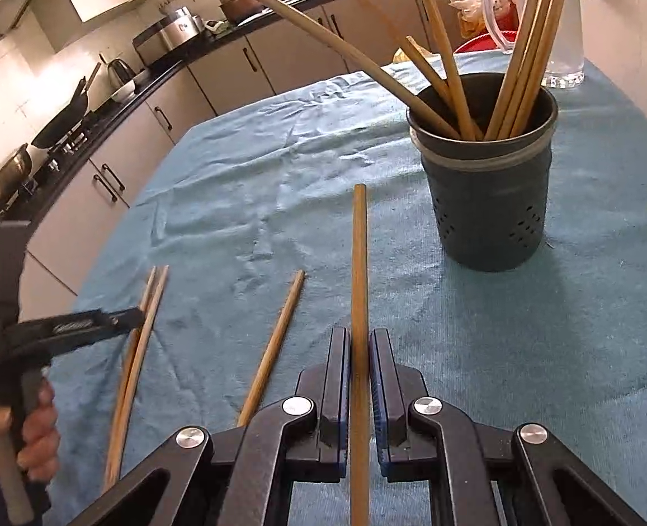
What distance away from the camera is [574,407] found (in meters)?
0.129

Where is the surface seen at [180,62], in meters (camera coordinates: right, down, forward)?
(-0.700, -0.929, 1.321)

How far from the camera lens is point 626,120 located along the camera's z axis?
21.7cm

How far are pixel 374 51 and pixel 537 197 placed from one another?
1.342m

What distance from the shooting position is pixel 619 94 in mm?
239

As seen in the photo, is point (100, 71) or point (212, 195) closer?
point (212, 195)

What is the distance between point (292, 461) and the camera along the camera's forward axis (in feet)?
0.214

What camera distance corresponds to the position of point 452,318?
19.1cm

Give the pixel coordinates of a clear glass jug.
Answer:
(568, 41)

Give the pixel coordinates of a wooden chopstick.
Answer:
[358, 265]

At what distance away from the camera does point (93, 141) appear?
0.946 meters

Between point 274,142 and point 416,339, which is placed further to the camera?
point 274,142

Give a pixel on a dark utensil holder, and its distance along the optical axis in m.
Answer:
(491, 203), 0.153 m

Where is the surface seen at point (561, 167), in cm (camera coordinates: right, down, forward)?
(19.1, -7.7, 22.1)

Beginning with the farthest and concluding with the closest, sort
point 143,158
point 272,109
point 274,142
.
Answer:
point 143,158 → point 272,109 → point 274,142

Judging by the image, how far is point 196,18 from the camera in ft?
4.696

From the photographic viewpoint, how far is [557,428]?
4.99 inches

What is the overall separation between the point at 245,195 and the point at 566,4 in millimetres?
413

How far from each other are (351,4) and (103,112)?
3.870 ft

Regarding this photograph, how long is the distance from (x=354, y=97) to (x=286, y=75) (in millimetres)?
1138
